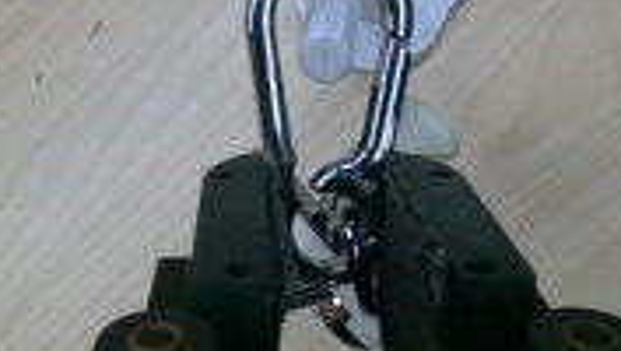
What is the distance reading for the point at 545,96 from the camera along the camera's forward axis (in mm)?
310

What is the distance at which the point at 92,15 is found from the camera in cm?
32.9

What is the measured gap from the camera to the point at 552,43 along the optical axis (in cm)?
31.0

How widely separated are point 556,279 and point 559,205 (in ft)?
0.097

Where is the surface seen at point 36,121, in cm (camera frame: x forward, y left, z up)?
(33.2, 12.2, 2.4)

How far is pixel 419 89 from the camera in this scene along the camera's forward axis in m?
0.315

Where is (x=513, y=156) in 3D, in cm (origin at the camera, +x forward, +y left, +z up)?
(31.2, -8.2, 0.8)

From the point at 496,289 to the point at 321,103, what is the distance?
246 millimetres

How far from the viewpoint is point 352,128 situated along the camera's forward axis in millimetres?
318

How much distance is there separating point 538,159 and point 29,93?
219 millimetres

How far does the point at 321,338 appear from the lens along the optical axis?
0.321 m

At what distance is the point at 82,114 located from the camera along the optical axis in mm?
330

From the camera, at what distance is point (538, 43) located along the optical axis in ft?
1.018

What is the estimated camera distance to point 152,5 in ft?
1.069

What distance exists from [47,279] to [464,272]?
11.41 inches

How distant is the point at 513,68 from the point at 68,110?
190mm

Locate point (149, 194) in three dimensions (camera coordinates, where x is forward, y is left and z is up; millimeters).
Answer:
(327, 70, -8)

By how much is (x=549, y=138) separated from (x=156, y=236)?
0.168 meters
